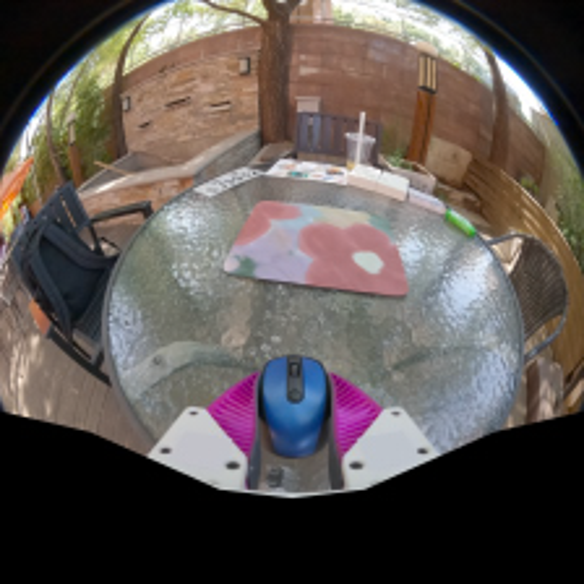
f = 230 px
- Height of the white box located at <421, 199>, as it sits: 1.9 centimeters.
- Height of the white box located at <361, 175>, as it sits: 3.0 centimeters.
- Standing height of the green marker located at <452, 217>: 2.0 centimeters.
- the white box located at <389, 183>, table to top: 3.0 centimeters.
